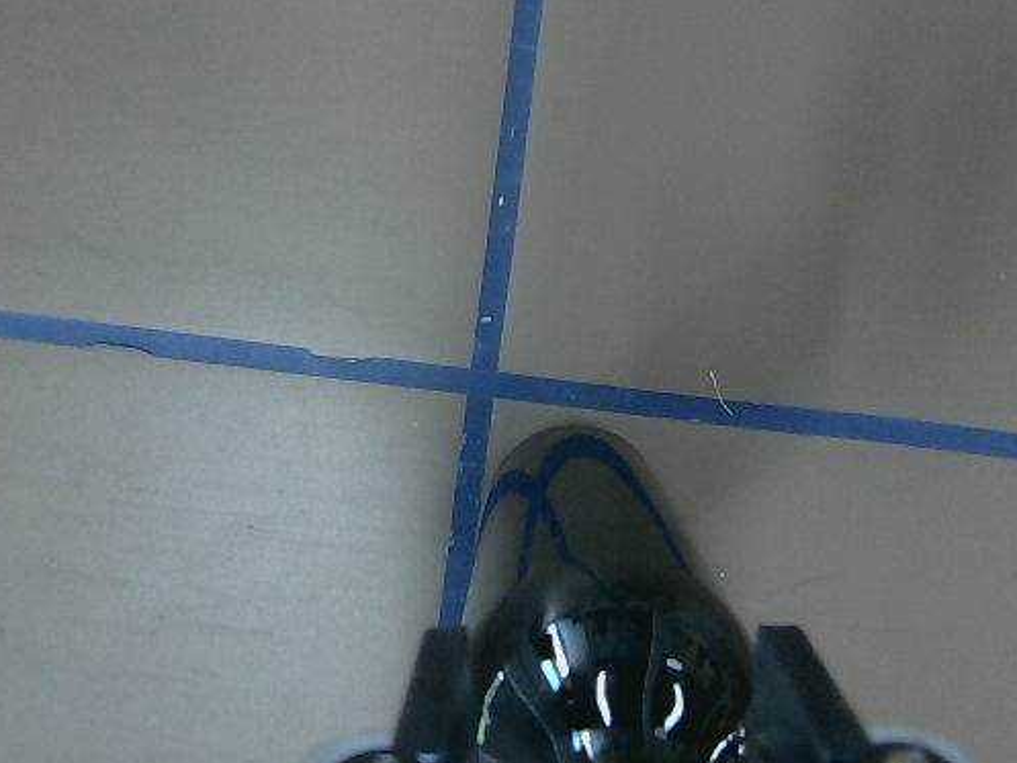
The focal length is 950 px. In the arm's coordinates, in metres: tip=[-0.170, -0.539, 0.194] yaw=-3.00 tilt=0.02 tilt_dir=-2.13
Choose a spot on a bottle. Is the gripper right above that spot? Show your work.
Bottle: at (610, 663)
Where the gripper would land: (595, 599)
Error right in the picture ≈ 0.002 m
Error up in the picture ≈ -0.008 m
Picture right, in the arm's axes = (cos(yaw), sin(yaw)) = (cos(-3.00), sin(-3.00)) = (-0.990, -0.141)
Picture up, in the arm's axes = (-sin(yaw), cos(yaw)) = (0.141, -0.990)
Move = error right * picture right + error up * picture up = 0.002 * (-0.990, -0.141) + (-0.008) * (0.141, -0.990) = (-0.003, 0.008) m
Target = tip + move = (-0.170, -0.539) + (-0.003, 0.008) = (-0.173, -0.531) m
Distance to move = sqrt((-0.003)^2 + 0.008^2) = 0.009 m
Lined up (within 0.02 m)? 0.009 < 0.02, so yes
